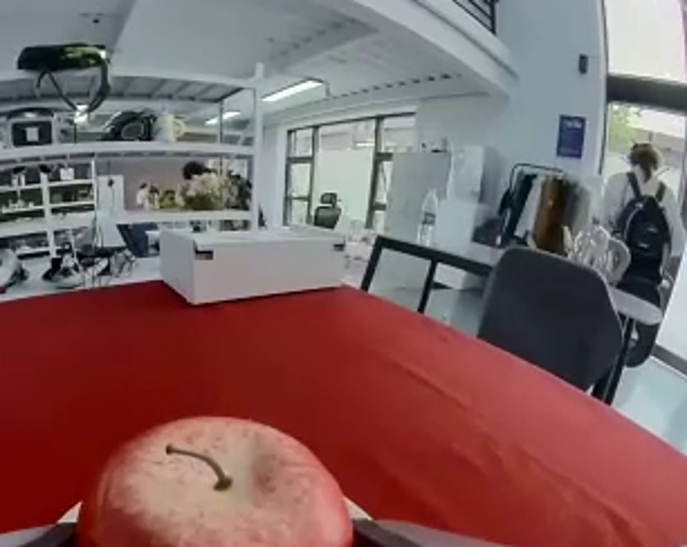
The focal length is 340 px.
### If I'm looking through this camera, how far away is the spot at pixel x=194, y=409? In meters, please.
0.2 m

### what is distance of the spot at pixel x=335, y=362 to the camera
In meters, please.
0.3 m

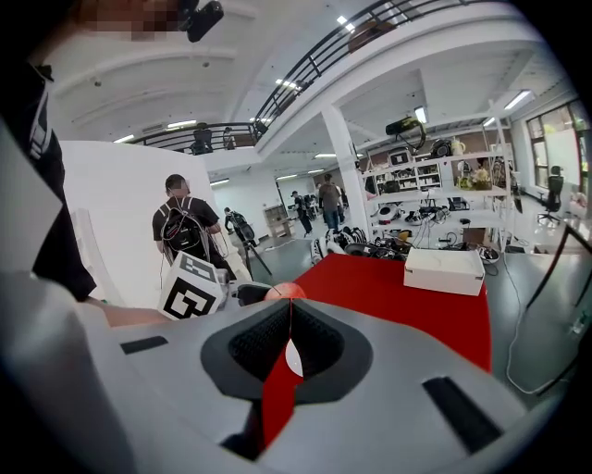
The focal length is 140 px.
### If I'm looking through this camera, how far away is the spot at pixel x=330, y=258? In meters, please.
0.7 m

### what is distance of the spot at pixel x=260, y=171 to the camera
In meters, please.
4.9 m

